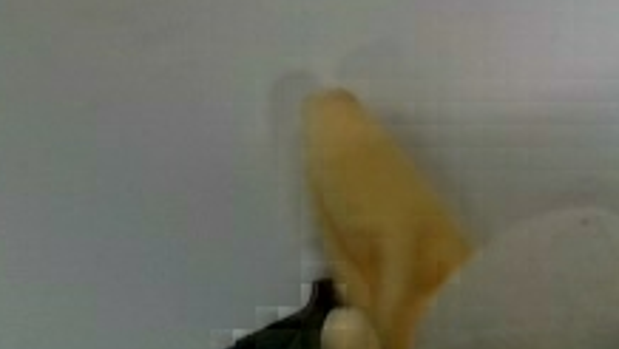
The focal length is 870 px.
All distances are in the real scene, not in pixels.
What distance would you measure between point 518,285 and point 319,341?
0.034 meters

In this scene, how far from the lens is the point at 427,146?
6.24 inches

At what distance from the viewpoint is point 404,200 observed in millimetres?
152

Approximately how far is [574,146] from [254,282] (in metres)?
0.063

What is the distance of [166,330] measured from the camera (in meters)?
0.161

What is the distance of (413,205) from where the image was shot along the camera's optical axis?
152mm

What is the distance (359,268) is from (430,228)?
0.014 metres

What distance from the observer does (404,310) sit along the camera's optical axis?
151mm

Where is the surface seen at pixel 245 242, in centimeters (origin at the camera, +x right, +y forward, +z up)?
(-1.2, 16.1, -1.2)

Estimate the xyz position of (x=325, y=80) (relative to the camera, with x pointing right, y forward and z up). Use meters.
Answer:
(0.003, 0.160, 0.017)

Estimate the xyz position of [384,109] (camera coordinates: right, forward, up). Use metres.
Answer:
(0.014, 0.158, 0.012)

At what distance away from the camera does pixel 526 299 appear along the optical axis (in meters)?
0.144

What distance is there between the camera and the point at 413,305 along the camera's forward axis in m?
0.151

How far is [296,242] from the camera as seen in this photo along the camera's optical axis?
0.528 ft

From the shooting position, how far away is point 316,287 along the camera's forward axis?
0.518ft
